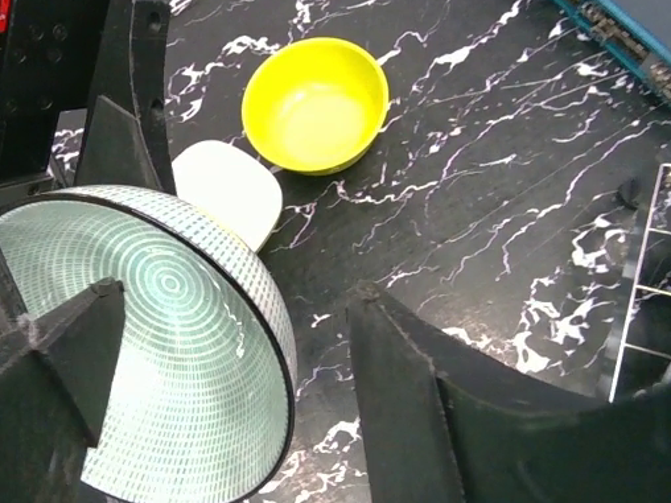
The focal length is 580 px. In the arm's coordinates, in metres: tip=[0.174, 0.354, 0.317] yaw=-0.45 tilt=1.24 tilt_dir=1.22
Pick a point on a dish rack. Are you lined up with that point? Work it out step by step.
Dish rack: at (663, 320)
Where the gripper would land if it went straight down: (232, 291)
Offset right in the image ≈ 0.204 m
Offset up in the image ≈ 0.034 m (as if seen from straight overhead; perspective puts the point's pixel below the landing spot)
Image right, in the arm's axes = (cos(yaw), sin(yaw)) = (cos(-0.45), sin(-0.45)) = (0.900, -0.435)
Image up, in the arm's axes = (-sin(yaw), cos(yaw)) = (0.435, 0.900)
Move = offset right × image right + offset up × image up = 0.204 × (0.900, -0.435) + 0.034 × (0.435, 0.900) = (0.198, -0.058) m
New position = tip + move = (0.174, 0.354) + (0.198, -0.058) = (0.372, 0.296) m
Length of the move = √(0.198² + (-0.058)²) = 0.206 m
Lined up (within 0.02 m)? 0.206 ≥ 0.02, so no
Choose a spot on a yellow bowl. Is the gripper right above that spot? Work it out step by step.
Yellow bowl: at (317, 91)
Where the gripper would land if it went straight down: (232, 291)
Offset right in the image ≈ -0.018 m (as if seen from straight overhead; perspective puts the point's pixel right of the landing spot)
Offset up in the image ≈ 0.237 m
Image right, in the arm's axes = (cos(yaw), sin(yaw)) = (cos(-0.45), sin(-0.45)) = (0.900, -0.435)
Image up, in the arm's axes = (-sin(yaw), cos(yaw)) = (0.435, 0.900)
Move = offset right × image right + offset up × image up = -0.018 × (0.900, -0.435) + 0.237 × (0.435, 0.900) = (0.087, 0.221) m
New position = tip + move = (0.174, 0.354) + (0.087, 0.221) = (0.261, 0.575) m
Length of the move = √(0.087² + 0.221²) = 0.238 m
Lined up (within 0.02 m)? 0.238 ≥ 0.02, so no
